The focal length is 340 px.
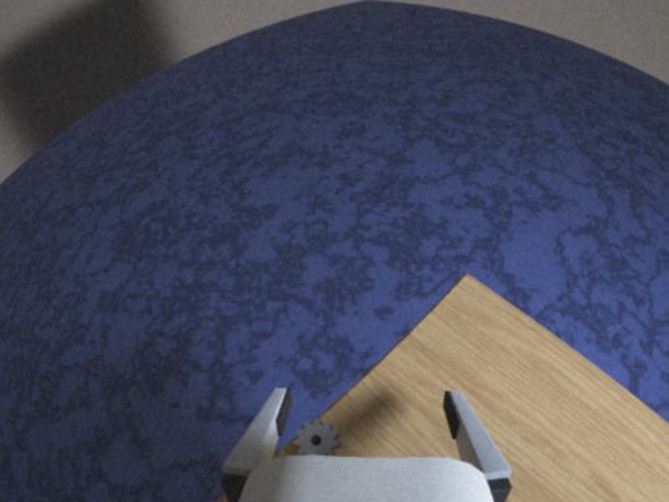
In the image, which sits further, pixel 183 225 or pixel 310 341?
pixel 183 225

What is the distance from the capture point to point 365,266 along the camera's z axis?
3.502 feet

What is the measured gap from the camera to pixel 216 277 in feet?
3.701

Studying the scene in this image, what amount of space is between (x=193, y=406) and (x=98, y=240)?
1.057 meters

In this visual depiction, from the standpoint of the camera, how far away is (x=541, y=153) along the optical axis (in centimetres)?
134.5

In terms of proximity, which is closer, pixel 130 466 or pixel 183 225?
pixel 130 466

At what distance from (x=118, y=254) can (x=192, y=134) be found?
37.28 inches

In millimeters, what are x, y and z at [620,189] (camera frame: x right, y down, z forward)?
(1279, -297, 1138)

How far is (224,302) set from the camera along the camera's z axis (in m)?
1.054

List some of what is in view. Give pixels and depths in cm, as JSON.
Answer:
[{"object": "gear", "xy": [313, 436], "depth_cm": 15.4}]

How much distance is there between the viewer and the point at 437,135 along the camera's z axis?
4.932 feet

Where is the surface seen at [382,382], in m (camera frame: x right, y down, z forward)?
(0.026, 0.072, 0.177)

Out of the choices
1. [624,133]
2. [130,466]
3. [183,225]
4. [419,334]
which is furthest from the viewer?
[624,133]

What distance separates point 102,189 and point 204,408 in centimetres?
158.9

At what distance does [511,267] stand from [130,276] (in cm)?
139.7

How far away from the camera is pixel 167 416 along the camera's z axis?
0.821 m

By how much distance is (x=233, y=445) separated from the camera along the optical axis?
755 millimetres

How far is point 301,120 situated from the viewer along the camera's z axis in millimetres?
1763
